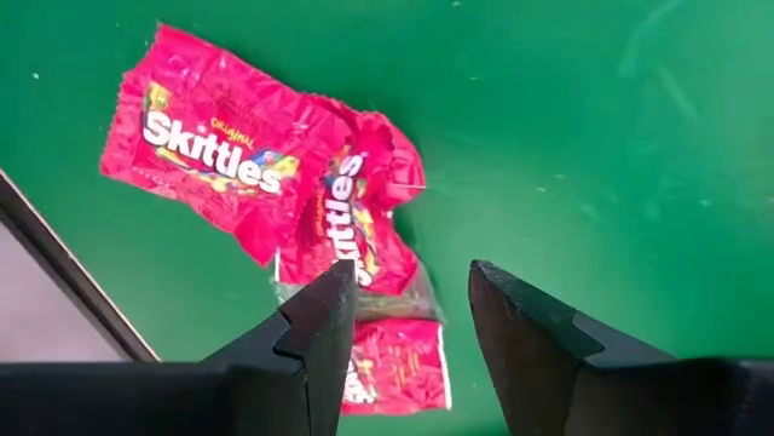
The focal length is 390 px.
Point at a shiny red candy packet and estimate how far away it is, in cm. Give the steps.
Position in the image: (224, 141)
Opposite edges: (121, 88), (311, 194)
Size in the image = sqrt((311 - 121)**2 + (194 - 88)**2) = 218 px
Actual size ~ 8.3 cm
Depth = focal length * actual size / size in the image = 390 * 8.3 / 218 = 14.8 cm
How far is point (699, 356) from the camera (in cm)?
18.6
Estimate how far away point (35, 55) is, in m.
0.16
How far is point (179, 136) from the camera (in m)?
0.16
